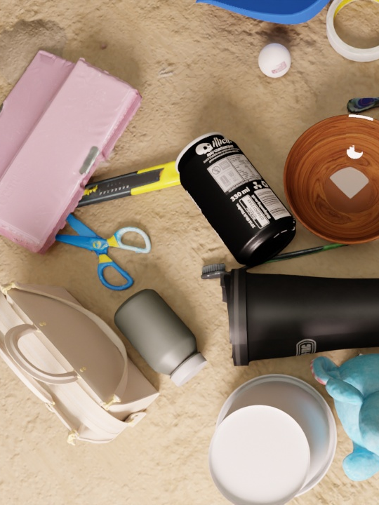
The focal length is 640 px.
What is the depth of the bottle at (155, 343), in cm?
72.5
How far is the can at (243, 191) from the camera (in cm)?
73.3
